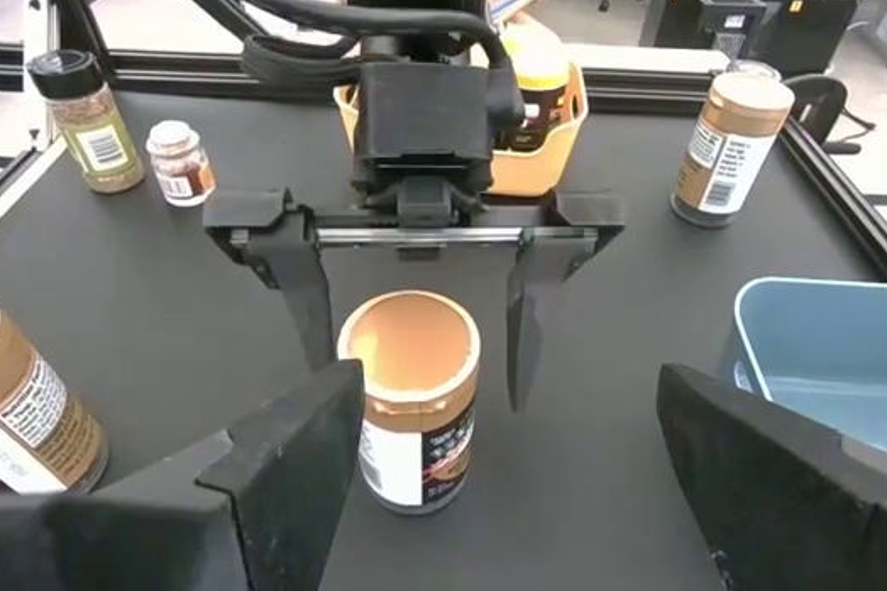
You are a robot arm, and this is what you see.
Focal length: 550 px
Before grasping the jar at column 65, row 73, what lateral and vertical alignment move is needed?
Options: 30.0 cm right, then 6.3 cm down | 30.0 cm right, then 6.3 cm up | 30.0 cm left, then 6.3 cm down | 30.0 cm left, then 6.3 cm up
30.0 cm left, then 6.3 cm up
Does the tan lid at column 412, row 336 appear on the right-hand side relative to the gripper?
Options: Yes | No
No
Which side would I find the blue bin at column 874, row 356 on relative to my fingers, left or right?
Options: left | right
right
tcp to the jar at column 65, row 73 along the approach axis, how far
Options: 32.4 cm | 19.0 cm | 94.6 cm | 55.4 cm
32.4 cm
What depth does the camera see the tan lid at column 412, row 336 at?
Options: 23.0 cm | 69.7 cm | 40.0 cm
23.0 cm
What is the depth gap between the gripper fingertips and the blue bin at column 874, row 356, along the approach direction only?
Options: 44.8 cm | 9.4 cm | 4.3 cm | 20.5 cm
20.5 cm
